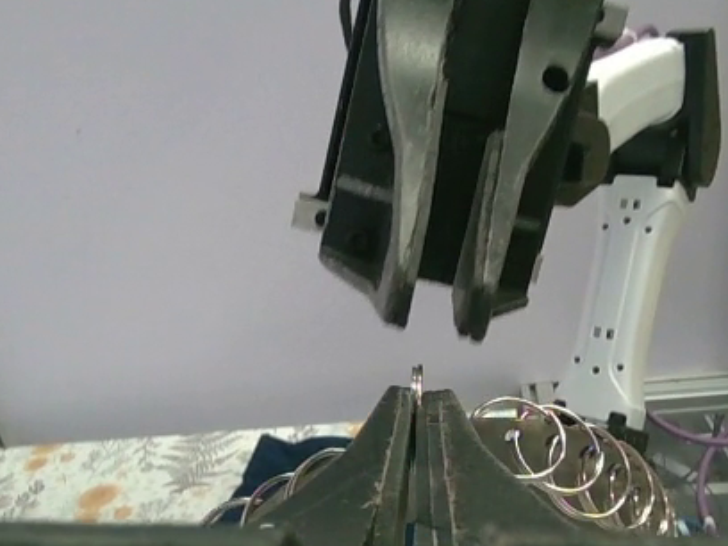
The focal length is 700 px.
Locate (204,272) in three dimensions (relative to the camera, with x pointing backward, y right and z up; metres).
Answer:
(-0.866, -0.192, 0.000)

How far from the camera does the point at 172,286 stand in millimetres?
878

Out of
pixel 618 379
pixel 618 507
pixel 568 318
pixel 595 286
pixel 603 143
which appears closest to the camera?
pixel 603 143

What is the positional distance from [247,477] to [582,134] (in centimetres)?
53.4

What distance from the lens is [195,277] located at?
87.1 centimetres

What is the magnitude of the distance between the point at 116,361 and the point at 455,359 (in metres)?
0.439

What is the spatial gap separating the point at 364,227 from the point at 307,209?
3.7 centimetres

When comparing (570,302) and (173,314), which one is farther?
(173,314)

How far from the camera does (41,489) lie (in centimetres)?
82.2

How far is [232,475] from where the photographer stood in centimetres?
78.7

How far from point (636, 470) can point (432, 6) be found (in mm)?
411

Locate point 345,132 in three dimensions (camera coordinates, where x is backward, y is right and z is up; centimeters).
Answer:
(-20.4, -0.5, 4.0)

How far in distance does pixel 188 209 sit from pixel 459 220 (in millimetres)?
682

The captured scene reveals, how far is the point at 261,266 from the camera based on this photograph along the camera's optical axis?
85.6 cm

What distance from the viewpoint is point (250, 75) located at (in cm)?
78.0

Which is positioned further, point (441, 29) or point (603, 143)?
point (603, 143)

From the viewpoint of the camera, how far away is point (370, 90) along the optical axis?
20.1cm

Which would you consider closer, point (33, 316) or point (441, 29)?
point (441, 29)

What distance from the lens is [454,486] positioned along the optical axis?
3.47 inches

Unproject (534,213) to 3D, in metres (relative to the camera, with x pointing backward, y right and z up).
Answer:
(-0.206, 0.051, 0.018)

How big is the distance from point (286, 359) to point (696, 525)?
515 mm

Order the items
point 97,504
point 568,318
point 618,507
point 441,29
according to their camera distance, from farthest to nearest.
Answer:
1. point 568,318
2. point 97,504
3. point 618,507
4. point 441,29

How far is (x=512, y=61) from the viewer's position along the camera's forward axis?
0.642 ft
